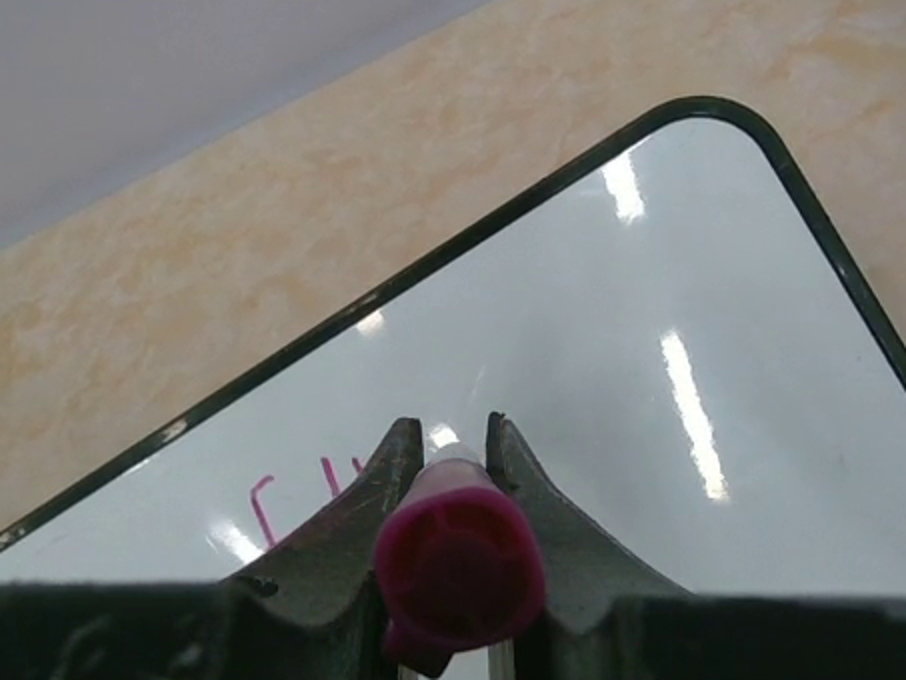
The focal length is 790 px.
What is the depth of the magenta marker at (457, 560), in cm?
7.1
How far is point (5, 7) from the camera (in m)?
0.48
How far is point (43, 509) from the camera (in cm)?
25.0
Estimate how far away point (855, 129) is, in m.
0.41
